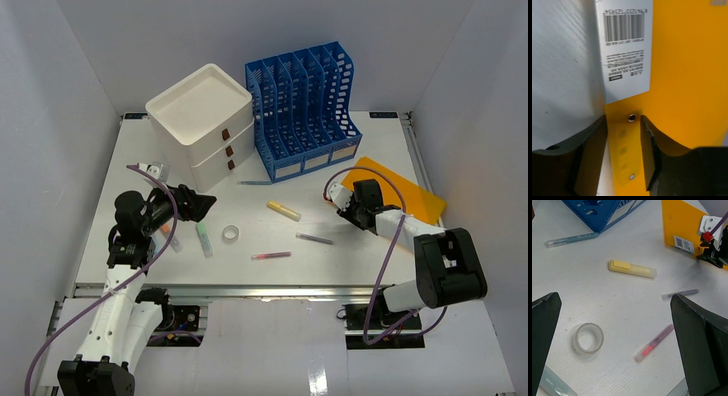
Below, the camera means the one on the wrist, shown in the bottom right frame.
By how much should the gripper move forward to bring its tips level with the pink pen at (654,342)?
7.0 centimeters
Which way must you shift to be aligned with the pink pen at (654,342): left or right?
right
